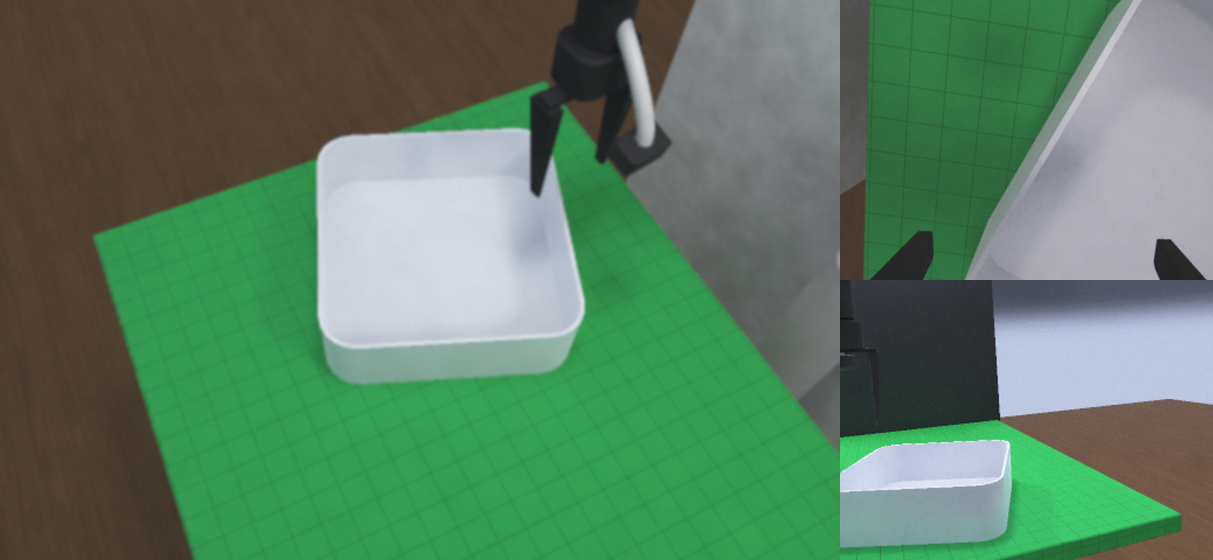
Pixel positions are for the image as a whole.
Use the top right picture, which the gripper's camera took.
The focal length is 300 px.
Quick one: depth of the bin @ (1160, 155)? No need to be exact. 24 cm
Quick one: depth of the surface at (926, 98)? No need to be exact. 25 cm
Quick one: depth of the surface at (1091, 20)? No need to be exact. 22 cm
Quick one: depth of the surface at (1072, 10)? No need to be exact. 22 cm
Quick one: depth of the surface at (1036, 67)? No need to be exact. 23 cm
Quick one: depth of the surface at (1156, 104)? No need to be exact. 23 cm
